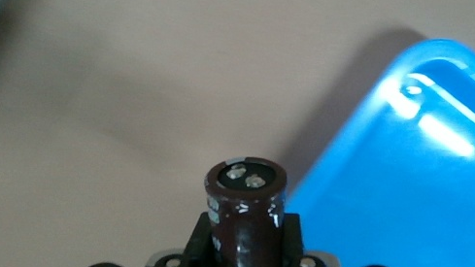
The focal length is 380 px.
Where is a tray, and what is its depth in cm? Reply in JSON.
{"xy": [464, 190], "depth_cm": 28.5}
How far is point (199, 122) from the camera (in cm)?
25.5
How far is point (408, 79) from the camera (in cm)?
26.1
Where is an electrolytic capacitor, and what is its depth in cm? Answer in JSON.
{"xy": [246, 242], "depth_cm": 13.1}
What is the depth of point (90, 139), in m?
0.249
